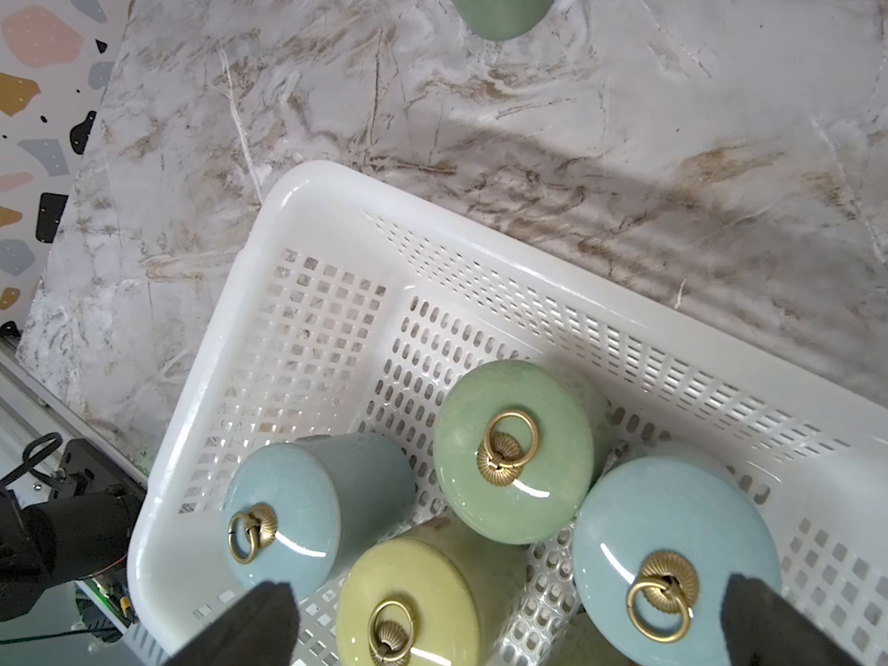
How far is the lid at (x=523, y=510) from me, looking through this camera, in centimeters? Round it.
about 20 centimeters

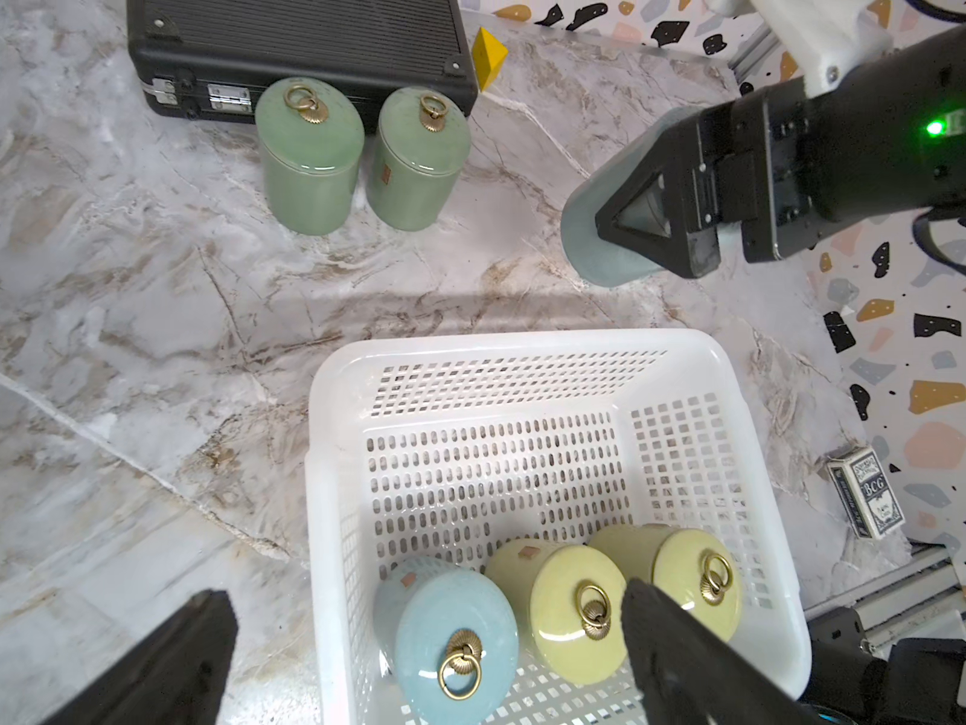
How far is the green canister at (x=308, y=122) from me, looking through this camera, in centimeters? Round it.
about 29 centimeters

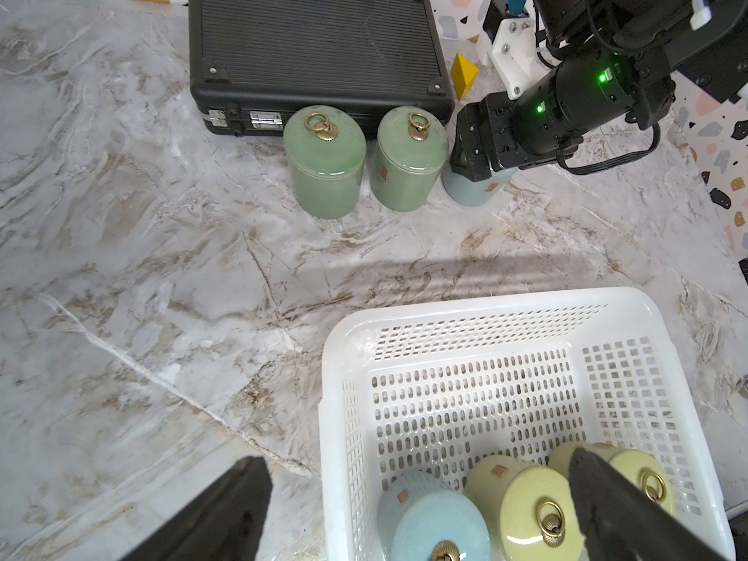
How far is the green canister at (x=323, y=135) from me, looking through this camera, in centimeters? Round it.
about 30 centimeters

